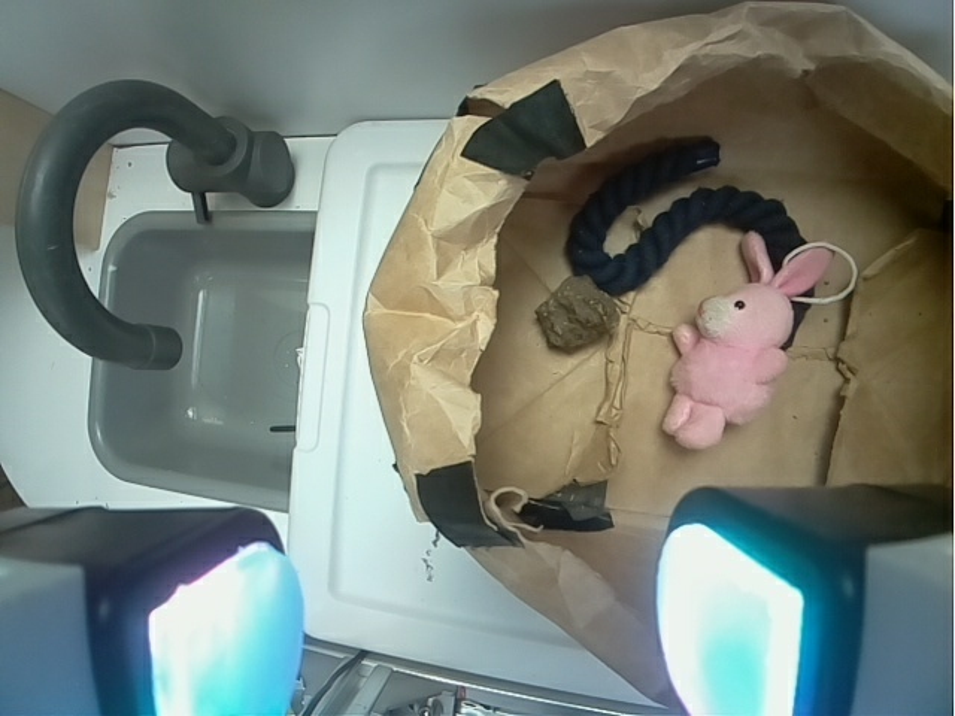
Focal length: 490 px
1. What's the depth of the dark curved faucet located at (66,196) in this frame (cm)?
approx. 18.0cm
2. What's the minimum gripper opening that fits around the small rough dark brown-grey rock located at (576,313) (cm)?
approx. 3.6cm
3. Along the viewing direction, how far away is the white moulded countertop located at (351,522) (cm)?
approx. 27.0cm
